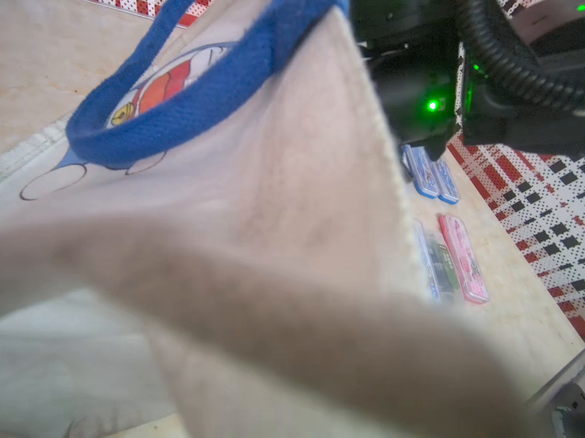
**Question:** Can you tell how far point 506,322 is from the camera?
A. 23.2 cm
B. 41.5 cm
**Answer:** B

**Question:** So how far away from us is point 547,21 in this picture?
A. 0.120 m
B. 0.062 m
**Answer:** A

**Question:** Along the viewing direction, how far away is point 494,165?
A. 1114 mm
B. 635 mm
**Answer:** B

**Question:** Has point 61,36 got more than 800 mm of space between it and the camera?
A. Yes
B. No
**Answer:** B

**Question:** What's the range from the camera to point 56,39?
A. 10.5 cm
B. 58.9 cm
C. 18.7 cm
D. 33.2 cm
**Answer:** D

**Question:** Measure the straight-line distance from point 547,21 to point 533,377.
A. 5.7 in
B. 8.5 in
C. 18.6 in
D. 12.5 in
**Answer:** C

